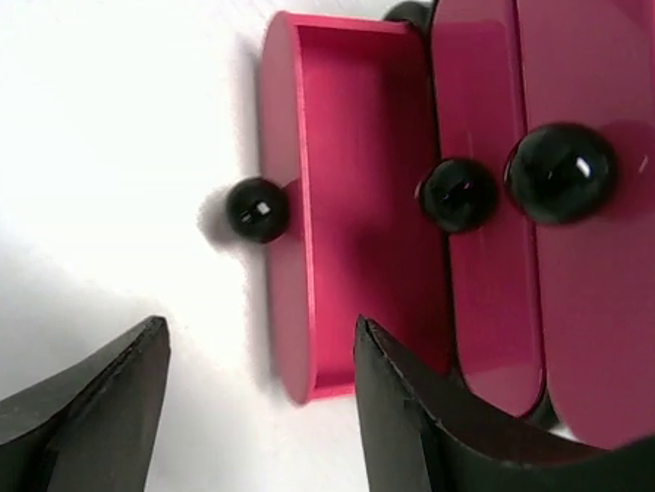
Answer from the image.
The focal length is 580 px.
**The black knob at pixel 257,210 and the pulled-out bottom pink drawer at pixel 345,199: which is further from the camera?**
the pulled-out bottom pink drawer

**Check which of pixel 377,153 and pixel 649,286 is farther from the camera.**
pixel 377,153

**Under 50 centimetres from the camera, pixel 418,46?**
yes

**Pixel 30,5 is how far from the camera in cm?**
25.4 centimetres

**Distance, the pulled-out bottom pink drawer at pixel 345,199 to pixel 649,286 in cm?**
16.1 centimetres

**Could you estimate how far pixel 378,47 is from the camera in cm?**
28.6 centimetres

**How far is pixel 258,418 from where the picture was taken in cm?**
29.0 centimetres

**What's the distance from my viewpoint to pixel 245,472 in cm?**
28.6 centimetres

